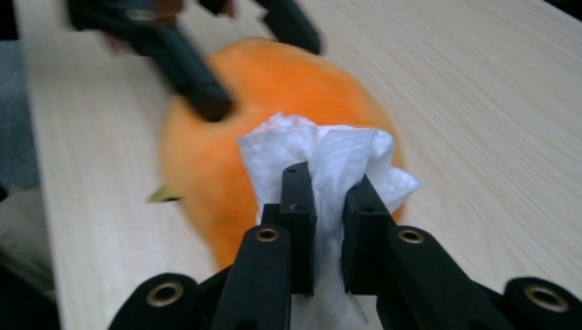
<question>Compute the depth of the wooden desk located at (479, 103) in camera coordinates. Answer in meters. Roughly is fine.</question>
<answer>0.28</answer>
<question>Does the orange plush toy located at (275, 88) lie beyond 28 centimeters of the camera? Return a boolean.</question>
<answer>false</answer>
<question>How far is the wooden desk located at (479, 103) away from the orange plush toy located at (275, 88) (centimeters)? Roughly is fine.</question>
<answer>24</answer>
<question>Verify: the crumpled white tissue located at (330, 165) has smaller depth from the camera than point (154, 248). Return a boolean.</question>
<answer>true</answer>
